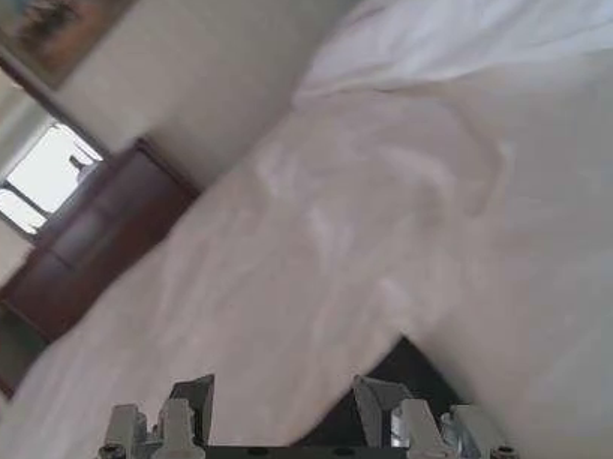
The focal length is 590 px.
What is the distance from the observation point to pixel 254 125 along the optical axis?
11.196 ft

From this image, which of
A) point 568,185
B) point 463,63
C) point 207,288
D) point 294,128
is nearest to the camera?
point 568,185

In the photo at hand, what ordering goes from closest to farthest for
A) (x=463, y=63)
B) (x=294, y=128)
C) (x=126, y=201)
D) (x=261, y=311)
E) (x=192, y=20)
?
(x=261, y=311) < (x=463, y=63) < (x=294, y=128) < (x=126, y=201) < (x=192, y=20)

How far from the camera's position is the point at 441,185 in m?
0.531

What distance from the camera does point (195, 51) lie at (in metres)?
3.275

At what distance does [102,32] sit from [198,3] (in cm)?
54.4

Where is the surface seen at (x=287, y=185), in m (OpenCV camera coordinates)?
(-0.030, -0.064, 0.872)

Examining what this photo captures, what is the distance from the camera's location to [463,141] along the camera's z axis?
58.0cm

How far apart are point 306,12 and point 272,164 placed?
8.244 ft

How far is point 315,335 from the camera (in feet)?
1.666

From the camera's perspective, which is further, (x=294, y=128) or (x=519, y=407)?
(x=294, y=128)

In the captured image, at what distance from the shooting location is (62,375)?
3.806 ft

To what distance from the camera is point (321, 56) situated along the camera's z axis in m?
1.376

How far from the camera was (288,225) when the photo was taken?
0.764 m

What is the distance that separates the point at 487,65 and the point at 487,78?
0.016 metres

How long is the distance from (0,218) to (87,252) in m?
0.661

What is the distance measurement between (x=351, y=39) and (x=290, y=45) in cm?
236.0

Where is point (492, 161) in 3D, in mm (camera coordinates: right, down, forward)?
(152, -55, 499)

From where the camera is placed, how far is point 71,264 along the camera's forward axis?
291.4 cm

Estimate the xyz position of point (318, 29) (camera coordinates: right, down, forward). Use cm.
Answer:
(6.1, -112.4, 337.9)

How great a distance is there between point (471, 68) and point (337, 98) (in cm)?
47.9

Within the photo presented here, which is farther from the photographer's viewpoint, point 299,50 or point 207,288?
point 299,50
